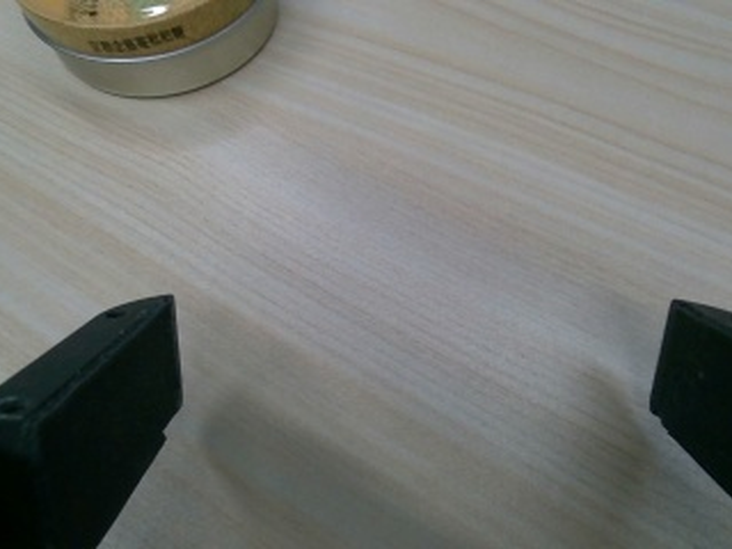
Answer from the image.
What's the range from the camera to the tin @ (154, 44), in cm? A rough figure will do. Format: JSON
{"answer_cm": 12}

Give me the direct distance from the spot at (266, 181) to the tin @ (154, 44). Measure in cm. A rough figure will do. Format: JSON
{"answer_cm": 4}

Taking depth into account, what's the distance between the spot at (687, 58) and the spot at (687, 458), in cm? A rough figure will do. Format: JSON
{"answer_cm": 11}

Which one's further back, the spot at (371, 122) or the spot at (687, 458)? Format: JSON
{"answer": "spot at (371, 122)"}

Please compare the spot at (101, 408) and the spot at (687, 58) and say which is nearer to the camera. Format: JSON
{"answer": "spot at (101, 408)"}

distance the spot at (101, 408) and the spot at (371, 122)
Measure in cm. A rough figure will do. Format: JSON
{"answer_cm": 10}

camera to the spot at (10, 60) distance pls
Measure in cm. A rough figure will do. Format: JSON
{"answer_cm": 15}

